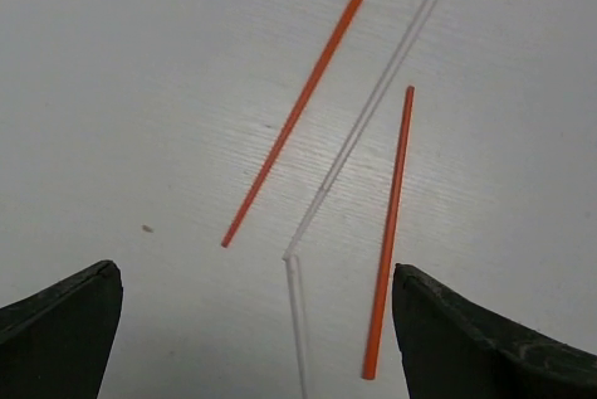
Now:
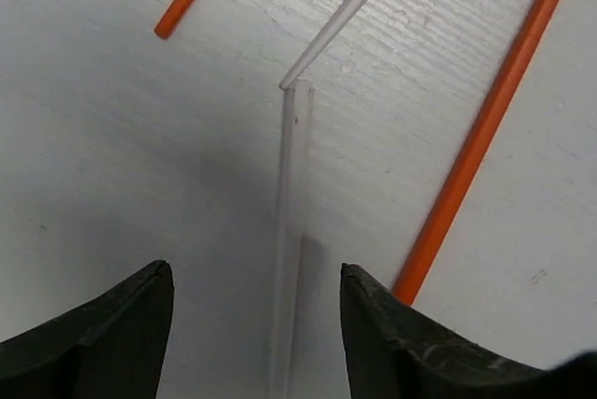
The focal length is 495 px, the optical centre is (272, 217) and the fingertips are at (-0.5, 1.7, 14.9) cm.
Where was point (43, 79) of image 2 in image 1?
[171, 276]
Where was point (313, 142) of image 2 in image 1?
[304, 286]
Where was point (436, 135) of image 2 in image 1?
[364, 269]
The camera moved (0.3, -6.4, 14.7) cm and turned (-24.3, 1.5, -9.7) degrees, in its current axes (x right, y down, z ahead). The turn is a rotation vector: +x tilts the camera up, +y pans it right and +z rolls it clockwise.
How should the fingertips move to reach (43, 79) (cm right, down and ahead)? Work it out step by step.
Same point in image 1: (171, 276)
Lens distortion: small
Without the rotation = (171, 276) rotated by (24.3, -1.5, 9.7) degrees = (162, 41)
Parallax in x = 162 - 43 = 119 px
Pixels from centre = 162 - 272 = -110 px
Depth = (focal length * move right - pixels from centre * move ahead) / parallax = (495 * 0.3 - (-110) * 14.7) / 119 = (148.5 - (-1617)) / 119 = 1765.5 / 119 = 14.8 cm
Right of the camera = (x - centre x) * depth / focal length = (43 - 272) * 14.8 / 495 = -6.8 cm
Down from the camera = (y - centre y) * depth / focal length = (79 - 217) * 14.8 / 495 = -4.1 cm
Offset = (right, down, depth) - fingertips = (-6.8, -4.1, 14.8) - (-0.5, 1.7, 14.9) = (-6.3, -5.8, -0.1) cm
Is that point where the fingertips would close? no
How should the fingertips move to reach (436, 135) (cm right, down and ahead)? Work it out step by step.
Same point in image 1: (364, 269)
Lens distortion: small
Without the rotation = (364, 269) rotated by (24.3, -1.5, 9.7) degrees = (362, 69)
Parallax in x = 362 - 436 = -74 px
Pixels from centre = 362 - 272 = 90 px
Depth = (focal length * move right - pixels from centre * move ahead) / parallax = (495 * 0.3 - 90 * 14.7) / (-74) = (148.5 - 1323) / (-74) = -1174.5 / (-74) = 15.9 cm
Right of the camera = (x - centre x) * depth / focal length = (436 - 272) * 15.9 / 495 = 5.3 cm
Down from the camera = (y - centre y) * depth / focal length = (135 - 217) * 15.9 / 495 = -2.6 cm
Offset = (right, down, depth) - fingertips = (5.3, -2.6, 15.9) - (-0.5, 1.7, 14.9) = (5.8, -4.3, 1.0) cm
Is that point where the fingertips would close? no
